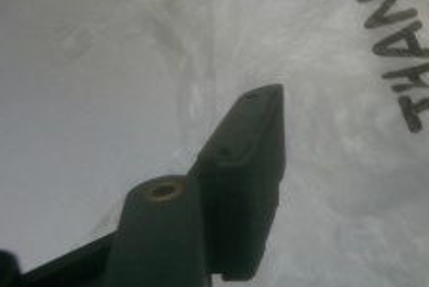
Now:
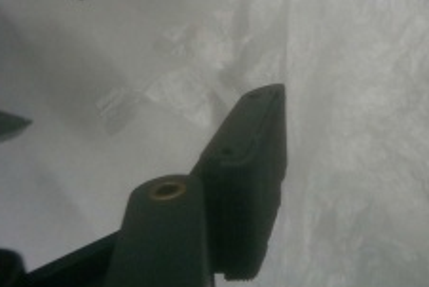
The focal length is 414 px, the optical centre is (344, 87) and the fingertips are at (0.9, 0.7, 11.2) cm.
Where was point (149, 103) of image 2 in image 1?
[102, 32]
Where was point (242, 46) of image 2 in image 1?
out of view
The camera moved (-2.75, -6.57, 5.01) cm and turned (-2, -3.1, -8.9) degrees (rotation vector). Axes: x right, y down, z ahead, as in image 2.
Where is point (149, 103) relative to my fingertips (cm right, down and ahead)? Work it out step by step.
Match in image 1: (102, 32)
Lens distortion: small
With the camera's turn undone = (102, 32) rotated by (2, 3.1, 8.9) degrees = (142, -15)
Shift in y = -15 - 103 = -118 px
Pixels from centre = -15 - 87 = -102 px
Depth = (focal length · move down - pixels from centre · move ahead) / shift = (414 · (-6.57) - (-102) · 5.01) / (-118) = (-2719.98 - (-511.02)) / (-118) = -2208.96 / (-118) = 18.7 cm
Right of the camera = (x - centre x) · depth / focal length = (149 - 344) · 18.7 / 414 = -8.8 cm
Down from the camera = (y - centre y) · depth / focal length = (103 - 87) · 18.7 / 414 = 0.7 cm
From the fingertips = (right, down, depth) - fingertips = (-8.8, 0.7, 18.7) - (0.9, 0.7, 11.2) = (-9.7, 0.0, 7.5) cm
Between the fingers? no
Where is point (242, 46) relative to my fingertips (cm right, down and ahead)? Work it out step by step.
Match in image 1: out of view, so can't triangulate
Estimated depth ≈ 20.2 cm
Right of the camera = (x - centre x) · depth / focal length = (242 - 344) · 20.2 / 414 = -5.0 cm
Down from the camera = (y - centre y) · depth / focal length = (46 - 87) · 20.2 / 414 = -2.0 cm
From the fingertips = (right, down, depth) - fingertips = (-5.0, -2.0, 20.2) - (0.9, 0.7, 11.2) = (-5.9, -2.7, 9.0) cm
Between the fingers? no
